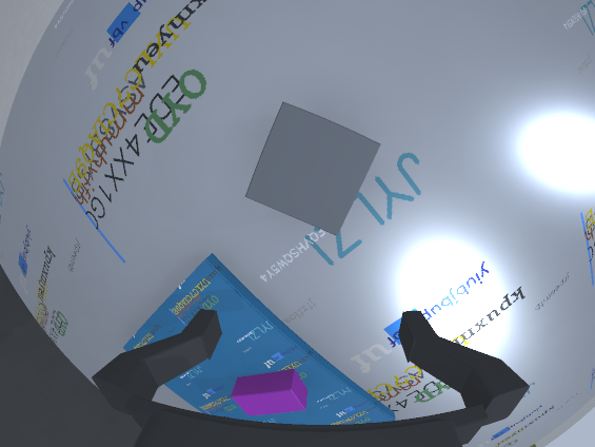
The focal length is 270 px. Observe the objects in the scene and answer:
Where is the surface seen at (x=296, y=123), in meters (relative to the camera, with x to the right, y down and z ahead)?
(-0.001, -0.039, 0.101)

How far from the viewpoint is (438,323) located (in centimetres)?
16.8

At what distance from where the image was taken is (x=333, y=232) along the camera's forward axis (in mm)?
112

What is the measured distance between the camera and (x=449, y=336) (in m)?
0.17

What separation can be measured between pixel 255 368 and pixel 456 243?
0.17 metres

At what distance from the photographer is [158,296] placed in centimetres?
18.7

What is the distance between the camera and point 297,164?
0.347 feet

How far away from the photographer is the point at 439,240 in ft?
0.49

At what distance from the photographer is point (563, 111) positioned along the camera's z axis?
11.1cm

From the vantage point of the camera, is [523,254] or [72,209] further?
[72,209]

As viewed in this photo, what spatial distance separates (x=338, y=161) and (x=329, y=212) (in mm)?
21

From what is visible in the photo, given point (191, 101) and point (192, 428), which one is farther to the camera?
point (191, 101)

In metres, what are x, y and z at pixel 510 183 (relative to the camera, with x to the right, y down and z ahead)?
(0.138, -0.028, 0.134)

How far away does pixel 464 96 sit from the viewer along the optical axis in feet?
0.41

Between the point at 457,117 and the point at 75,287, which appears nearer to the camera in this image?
the point at 457,117

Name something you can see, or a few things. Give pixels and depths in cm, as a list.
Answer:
- cube [311,168]: 10.6 cm
- block [271,392]: 16.1 cm
- book [252,354]: 17.9 cm

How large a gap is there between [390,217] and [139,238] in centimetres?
17.3

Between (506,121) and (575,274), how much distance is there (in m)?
0.16
